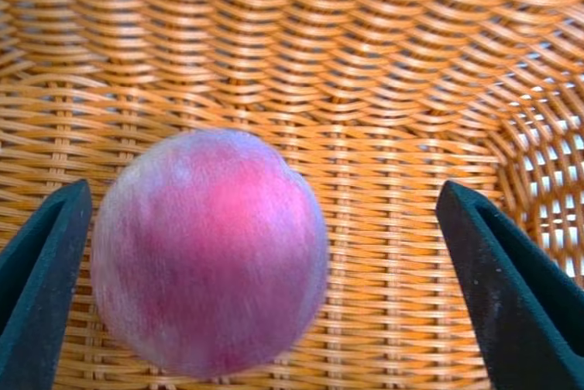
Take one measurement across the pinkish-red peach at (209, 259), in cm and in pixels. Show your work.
True size ≈ 6.8 cm
Edges: (209, 129), (209, 378)
Apparent size = 378 − 129 = 249 px
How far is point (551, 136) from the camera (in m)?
0.206
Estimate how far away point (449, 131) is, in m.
0.222
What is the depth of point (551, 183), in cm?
20.6
